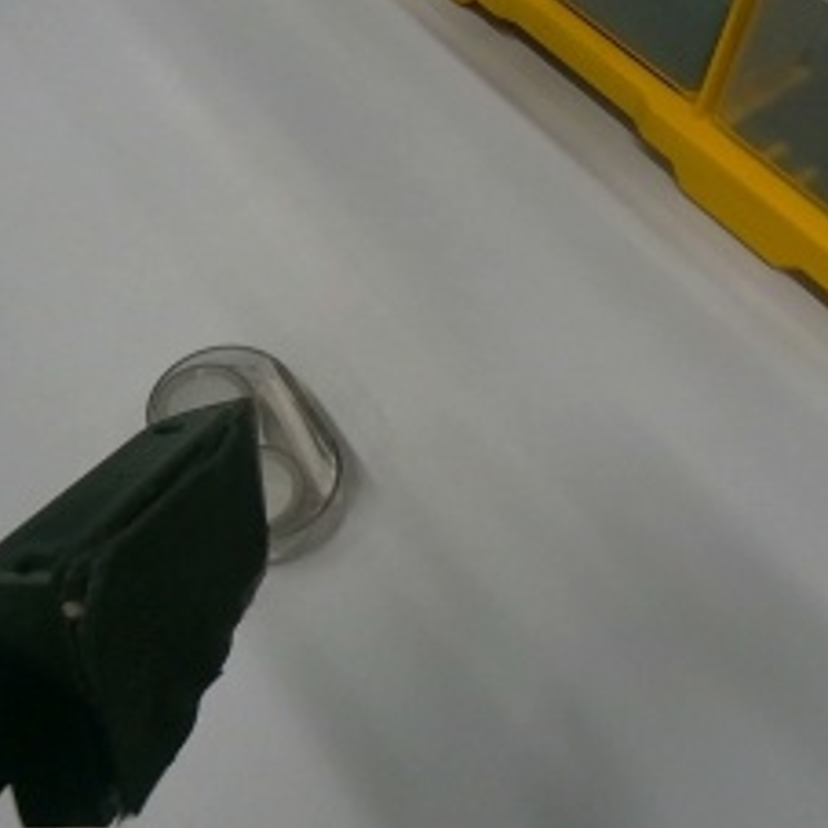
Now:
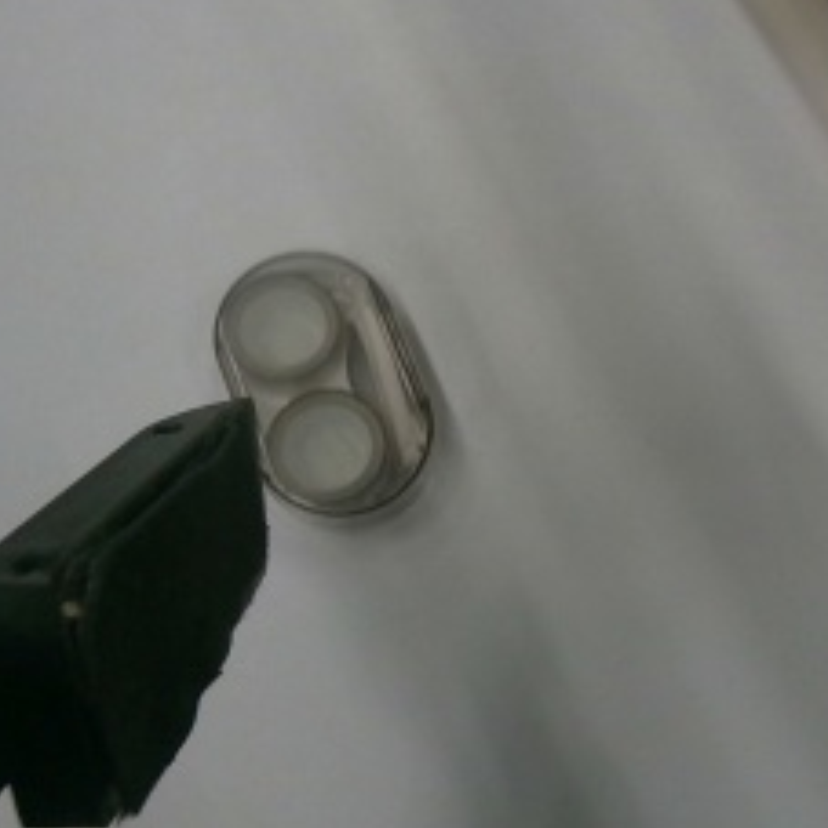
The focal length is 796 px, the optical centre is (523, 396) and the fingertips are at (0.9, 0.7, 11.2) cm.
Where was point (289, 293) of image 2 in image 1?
[209, 379]
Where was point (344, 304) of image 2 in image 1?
[255, 382]
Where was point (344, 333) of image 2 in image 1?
[258, 404]
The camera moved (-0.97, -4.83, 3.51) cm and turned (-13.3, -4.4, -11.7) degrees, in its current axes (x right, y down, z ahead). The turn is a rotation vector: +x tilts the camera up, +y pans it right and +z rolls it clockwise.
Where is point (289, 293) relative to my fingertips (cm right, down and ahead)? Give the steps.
Same point in image 1: (209, 379)
Lens distortion: small
Without the rotation = (209, 379) rotated by (13.3, 4.4, 11.7) degrees = (295, 135)
Shift in y = 135 - 293 = -158 px
Pixels from centre = 135 - 396 = -261 px
Depth = (focal length * move down - pixels from centre * move ahead) / shift = (796 * (-4.83) - (-261) * 3.51) / (-158) = (-3844.68 - (-916.11)) / (-158) = -2928.57 / (-158) = 18.5 cm
Right of the camera = (x - centre x) * depth / focal length = (289 - 523) * 18.5 / 796 = -5.4 cm
Down from the camera = (y - centre y) * depth / focal length = (293 - 396) * 18.5 / 796 = -2.4 cm
From the fingertips = (right, down, depth) - fingertips = (-5.4, -2.4, 18.5) - (0.9, 0.7, 11.2) = (-6.3, -3.1, 7.3) cm
Between the fingers? no
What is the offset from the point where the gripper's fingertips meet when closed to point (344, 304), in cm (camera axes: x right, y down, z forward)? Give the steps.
Same point in image 1: (255, 382)
Lens distortion: small
Without the rotation = (255, 382) rotated by (13.3, 4.4, 11.7) degrees = (340, 147)
Shift in y = 147 - 304 = -157 px
Pixels from centre = 147 - 396 = -249 px
Depth = (focal length * move down - pixels from centre * move ahead) / shift = (796 * (-4.83) - (-249) * 3.51) / (-157) = (-3844.68 - (-873.99)) / (-157) = -2970.69 / (-157) = 18.9 cm
Right of the camera = (x - centre x) * depth / focal length = (344 - 523) * 18.9 / 796 = -4.3 cm
Down from the camera = (y - centre y) * depth / focal length = (304 - 396) * 18.9 / 796 = -2.2 cm
From the fingertips = (right, down, depth) - fingertips = (-4.3, -2.2, 18.9) - (0.9, 0.7, 11.2) = (-5.2, -2.9, 7.7) cm
Between the fingers? no
